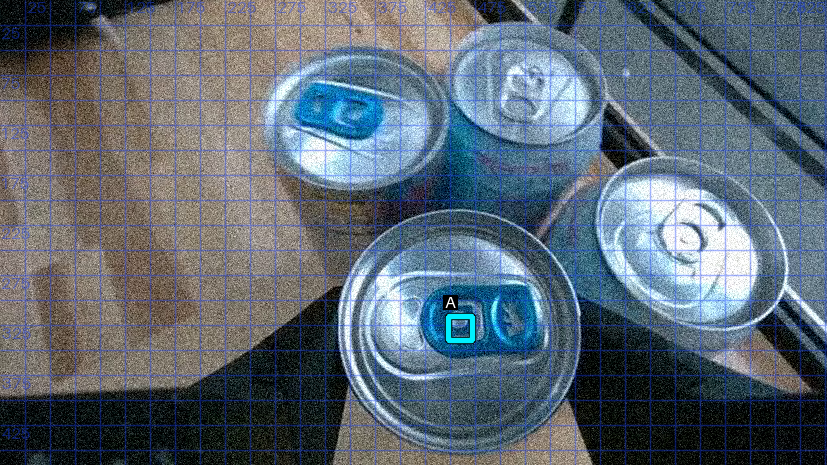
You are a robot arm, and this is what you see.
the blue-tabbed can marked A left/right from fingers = 0.2 cm to the left
